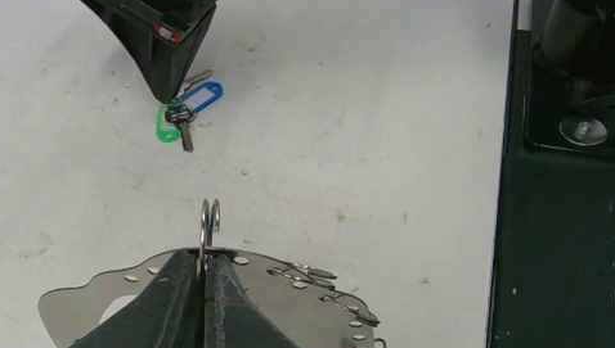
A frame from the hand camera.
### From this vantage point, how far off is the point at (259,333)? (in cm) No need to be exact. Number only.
9

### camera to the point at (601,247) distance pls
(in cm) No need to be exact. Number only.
37

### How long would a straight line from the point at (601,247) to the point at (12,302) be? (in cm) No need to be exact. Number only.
38

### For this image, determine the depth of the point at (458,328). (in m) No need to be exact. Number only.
0.34

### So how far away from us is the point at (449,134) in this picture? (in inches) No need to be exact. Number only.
17

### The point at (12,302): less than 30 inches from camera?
yes

